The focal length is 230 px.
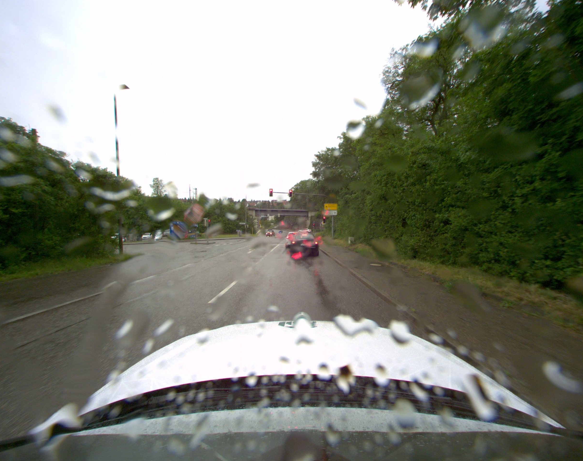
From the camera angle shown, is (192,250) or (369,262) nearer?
(369,262)

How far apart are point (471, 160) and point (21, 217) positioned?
17781 millimetres

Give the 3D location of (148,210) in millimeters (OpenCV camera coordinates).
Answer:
(-38384, -5347, 63156)

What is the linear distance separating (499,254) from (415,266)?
9.59ft

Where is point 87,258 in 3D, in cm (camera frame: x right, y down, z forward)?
(-1000, 137, 1154)

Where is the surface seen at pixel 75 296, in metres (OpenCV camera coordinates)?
(-4.99, 1.50, 5.45)

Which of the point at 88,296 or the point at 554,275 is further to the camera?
the point at 88,296

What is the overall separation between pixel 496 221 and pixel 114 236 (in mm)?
18267

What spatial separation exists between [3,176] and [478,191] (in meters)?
16.6

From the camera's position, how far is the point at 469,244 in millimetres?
6630

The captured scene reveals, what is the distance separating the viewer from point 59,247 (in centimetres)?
1098

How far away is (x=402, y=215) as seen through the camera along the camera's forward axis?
11429mm

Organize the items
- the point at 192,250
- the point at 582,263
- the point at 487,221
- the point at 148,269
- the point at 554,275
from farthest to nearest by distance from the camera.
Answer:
the point at 192,250 > the point at 148,269 > the point at 487,221 > the point at 554,275 > the point at 582,263

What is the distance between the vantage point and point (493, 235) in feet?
18.7

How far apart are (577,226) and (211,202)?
79.2 metres

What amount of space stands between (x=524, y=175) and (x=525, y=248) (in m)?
1.62

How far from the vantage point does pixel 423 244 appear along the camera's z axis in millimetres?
9198

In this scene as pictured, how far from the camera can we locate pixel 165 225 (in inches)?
2599

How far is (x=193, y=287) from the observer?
632 centimetres

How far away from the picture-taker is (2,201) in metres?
9.10

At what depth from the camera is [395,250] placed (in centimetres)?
1124

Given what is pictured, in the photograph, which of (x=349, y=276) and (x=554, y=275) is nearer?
(x=554, y=275)

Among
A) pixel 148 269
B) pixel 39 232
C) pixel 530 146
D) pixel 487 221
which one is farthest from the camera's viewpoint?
pixel 39 232
